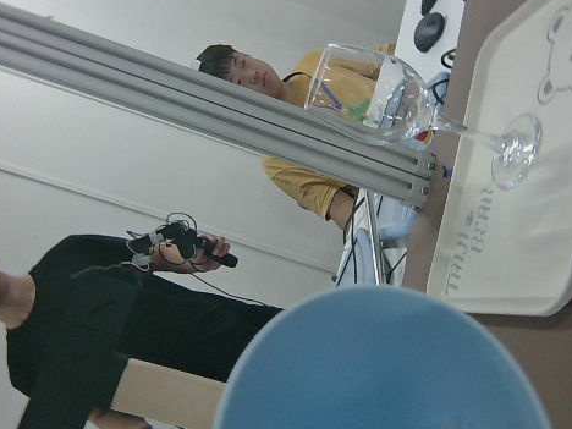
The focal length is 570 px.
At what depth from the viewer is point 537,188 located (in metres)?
0.454

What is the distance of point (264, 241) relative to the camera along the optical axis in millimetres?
2484

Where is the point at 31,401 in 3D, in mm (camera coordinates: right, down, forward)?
(-484, 356, 1127)

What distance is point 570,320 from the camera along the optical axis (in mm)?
371

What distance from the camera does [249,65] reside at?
1680 mm

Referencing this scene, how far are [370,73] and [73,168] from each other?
2120 mm

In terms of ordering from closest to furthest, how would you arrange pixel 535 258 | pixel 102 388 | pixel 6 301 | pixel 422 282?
pixel 535 258, pixel 422 282, pixel 102 388, pixel 6 301

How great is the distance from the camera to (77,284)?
3.826 ft

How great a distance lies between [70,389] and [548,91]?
1027mm

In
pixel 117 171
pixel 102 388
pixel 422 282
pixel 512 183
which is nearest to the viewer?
pixel 512 183

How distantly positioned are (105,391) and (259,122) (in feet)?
2.475

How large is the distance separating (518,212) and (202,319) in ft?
4.035

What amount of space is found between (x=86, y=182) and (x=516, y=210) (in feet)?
7.021

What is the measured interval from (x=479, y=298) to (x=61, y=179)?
2.152 m

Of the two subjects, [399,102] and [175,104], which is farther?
[175,104]

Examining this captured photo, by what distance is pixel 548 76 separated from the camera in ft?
1.600

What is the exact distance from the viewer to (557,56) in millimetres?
481

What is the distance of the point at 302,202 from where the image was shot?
1.741 meters

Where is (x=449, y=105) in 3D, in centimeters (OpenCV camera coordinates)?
(20.6, -13.7, 70.2)

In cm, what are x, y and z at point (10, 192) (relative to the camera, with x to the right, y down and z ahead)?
(-107.5, -8.7, 229.8)

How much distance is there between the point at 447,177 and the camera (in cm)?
63.6

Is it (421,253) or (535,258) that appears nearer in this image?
(535,258)

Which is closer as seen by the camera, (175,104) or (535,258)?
(535,258)
